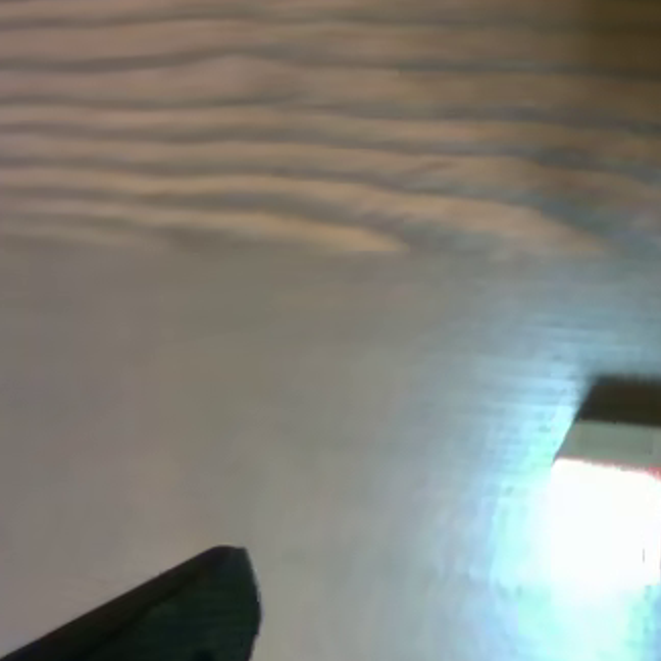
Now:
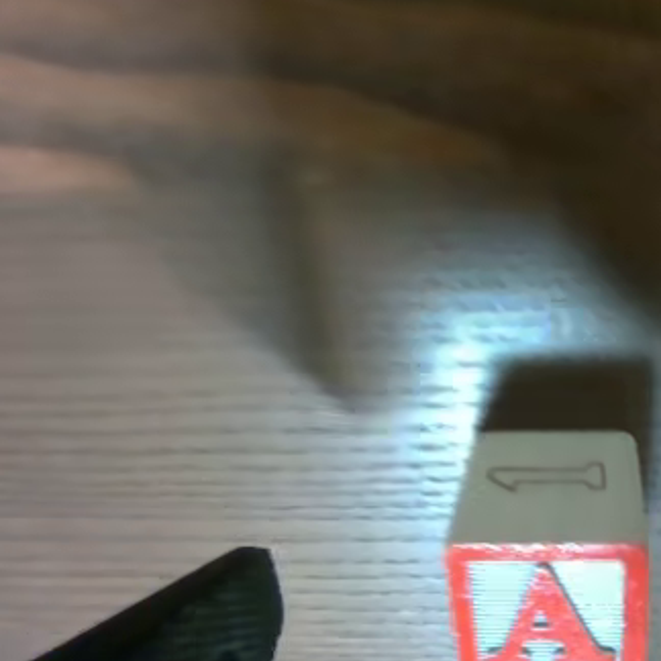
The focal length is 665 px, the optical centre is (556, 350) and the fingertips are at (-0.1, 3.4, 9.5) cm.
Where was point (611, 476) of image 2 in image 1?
[653, 445]
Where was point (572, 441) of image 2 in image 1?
[633, 432]
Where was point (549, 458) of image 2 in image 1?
[617, 442]
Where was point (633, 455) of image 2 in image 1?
out of view
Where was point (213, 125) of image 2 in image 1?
[455, 223]
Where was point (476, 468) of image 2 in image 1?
[570, 444]
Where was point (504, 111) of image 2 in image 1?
[613, 226]
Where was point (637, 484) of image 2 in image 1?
out of view
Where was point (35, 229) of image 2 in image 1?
[348, 272]
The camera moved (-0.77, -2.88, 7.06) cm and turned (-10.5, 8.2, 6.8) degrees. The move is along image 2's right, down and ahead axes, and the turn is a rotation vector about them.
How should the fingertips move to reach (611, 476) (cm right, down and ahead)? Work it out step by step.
Same point in image 1: (653, 445)
Lens distortion: small
Without the rotation = (653, 445) rotated by (10.5, -8.2, -6.8) degrees = (560, 316)
Shift in y = 316 - 476 = -160 px
Pixels from centre = 316 - 350 = -34 px
Depth = (focal length × move down - pixels from centre × move ahead) / shift = (665 × (-2.88) - (-34) × 7.06) / (-160) = (-1915.2 - (-240.04)) / (-160) = -1675.16 / (-160) = 10.5 cm
Right of the camera = (x - centre x) × depth / focal length = (611 - 556) × 10.5 / 665 = 0.9 cm
Down from the camera = (y - centre y) × depth / focal length = (476 - 350) × 10.5 / 665 = 2.0 cm
From the fingertips = (right, down, depth) - fingertips = (0.9, 2.0, 10.5) - (-0.1, 3.4, 9.5) = (1.0, -1.4, 1.0) cm
Between the fingers? maybe
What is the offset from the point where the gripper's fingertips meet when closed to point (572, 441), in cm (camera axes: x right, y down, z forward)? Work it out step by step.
Same point in image 1: (633, 432)
Lens distortion: small
Without the rotation = (633, 432) rotated by (10.5, -8.2, -6.8) degrees = (539, 306)
Shift in y = 306 - 441 = -135 px
Pixels from centre = 306 - 350 = -44 px
Depth = (focal length × move down - pixels from centre × move ahead) / shift = (665 × (-2.88) - (-44) × 7.06) / (-135) = (-1915.2 - (-310.64)) / (-135) = -1604.56 / (-135) = 11.9 cm
Right of the camera = (x - centre x) × depth / focal length = (572 - 556) × 11.9 / 665 = 0.3 cm
Down from the camera = (y - centre y) × depth / focal length = (441 - 350) × 11.9 / 665 = 1.6 cm
From the fingertips = (right, down, depth) - fingertips = (0.3, 1.6, 11.9) - (-0.1, 3.4, 9.5) = (0.4, -1.8, 2.4) cm
Between the fingers? no
